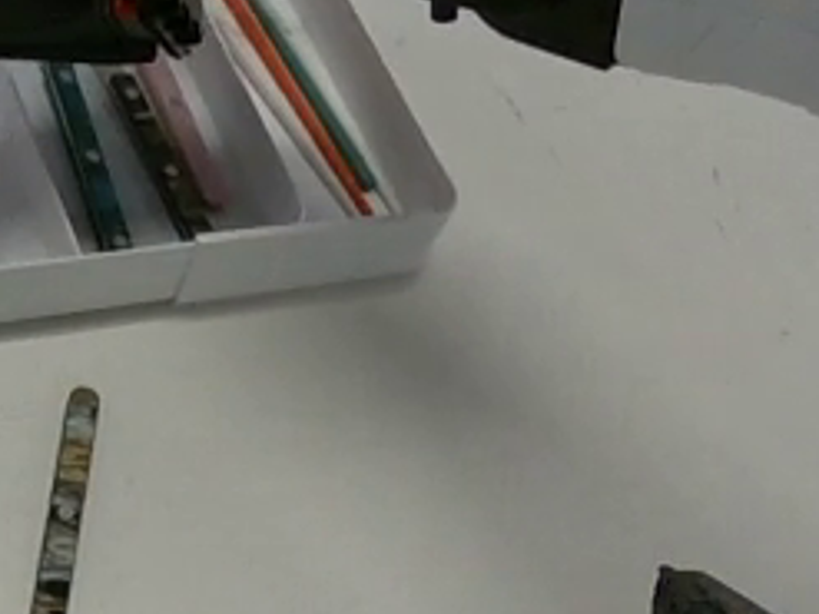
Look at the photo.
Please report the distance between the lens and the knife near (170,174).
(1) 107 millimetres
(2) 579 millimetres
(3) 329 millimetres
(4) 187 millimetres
(2) 579 millimetres
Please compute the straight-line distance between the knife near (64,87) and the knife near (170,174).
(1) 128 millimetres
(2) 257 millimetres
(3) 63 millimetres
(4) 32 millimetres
(3) 63 millimetres
